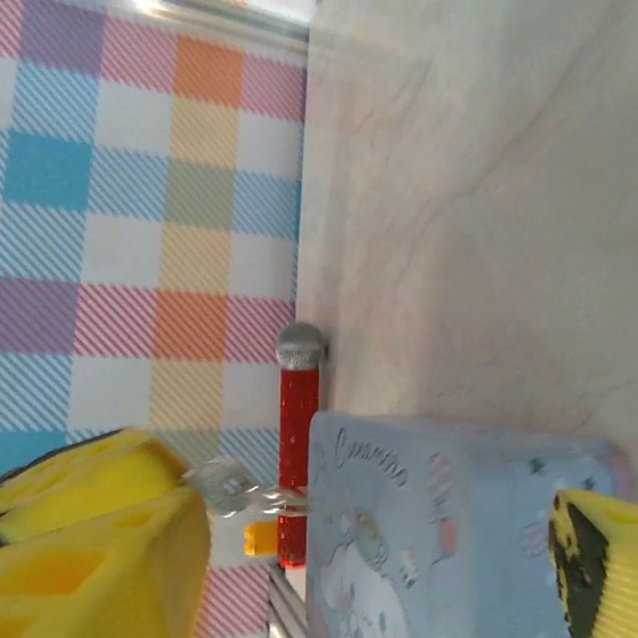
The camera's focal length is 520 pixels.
Before grasping the tin at (468, 532), what lateral and vertical alignment move is needed? A rough figure will do. -> Move the gripper 3 cm right and 6 cm down.
Could you estimate how far the small silvery key at (235, 489) is from the camera? A rough figure will do. -> 14 cm.
Quick check: fingertips to the tin at (468, 532), along the approach axis, how far? A rough figure will do. -> Roughly 5 cm.
lateral offset of the small silvery key at (235, 489) from the gripper fingers? A rough figure will do. -> Something like 4 cm left.
